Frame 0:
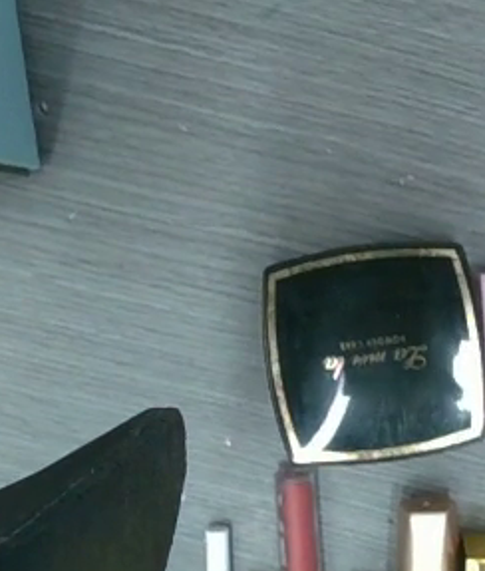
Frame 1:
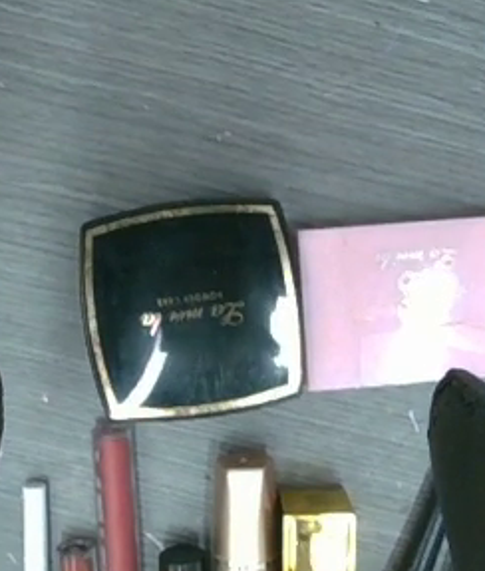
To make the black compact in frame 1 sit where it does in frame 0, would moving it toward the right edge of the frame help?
yes

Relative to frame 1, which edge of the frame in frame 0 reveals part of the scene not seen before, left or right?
left

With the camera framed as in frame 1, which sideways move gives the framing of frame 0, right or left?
left

